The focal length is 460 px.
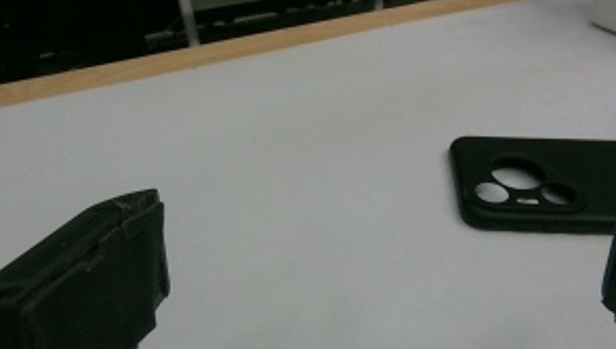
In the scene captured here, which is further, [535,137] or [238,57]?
[238,57]

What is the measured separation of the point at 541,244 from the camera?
0.724 feet

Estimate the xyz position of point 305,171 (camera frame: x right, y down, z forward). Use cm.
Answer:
(-0.1, -0.2, 28.1)

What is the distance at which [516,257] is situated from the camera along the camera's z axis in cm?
21.5

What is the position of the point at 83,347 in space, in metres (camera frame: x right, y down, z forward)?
(-0.033, 0.025, 0.068)

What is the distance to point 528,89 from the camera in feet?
1.132

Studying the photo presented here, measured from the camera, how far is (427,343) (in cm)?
18.3

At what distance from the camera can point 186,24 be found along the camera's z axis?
1659mm

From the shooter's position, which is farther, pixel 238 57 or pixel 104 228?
pixel 238 57

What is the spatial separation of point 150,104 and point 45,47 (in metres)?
1.747

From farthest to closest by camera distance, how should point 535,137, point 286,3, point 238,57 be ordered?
1. point 286,3
2. point 238,57
3. point 535,137

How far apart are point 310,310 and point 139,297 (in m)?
0.129

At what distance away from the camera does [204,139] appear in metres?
0.316

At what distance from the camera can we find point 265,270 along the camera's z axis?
22.1 centimetres

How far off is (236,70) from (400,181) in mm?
198

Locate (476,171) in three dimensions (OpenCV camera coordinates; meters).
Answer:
(0.096, -0.002, 0.255)

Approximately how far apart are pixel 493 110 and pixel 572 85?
0.268ft

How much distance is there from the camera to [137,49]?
5.390 ft

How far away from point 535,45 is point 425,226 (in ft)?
0.885

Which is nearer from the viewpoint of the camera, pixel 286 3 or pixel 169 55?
pixel 169 55

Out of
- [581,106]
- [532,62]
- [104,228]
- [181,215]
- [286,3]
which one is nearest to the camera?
[104,228]

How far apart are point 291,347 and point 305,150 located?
0.466 feet

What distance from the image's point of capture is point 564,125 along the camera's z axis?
0.304 meters
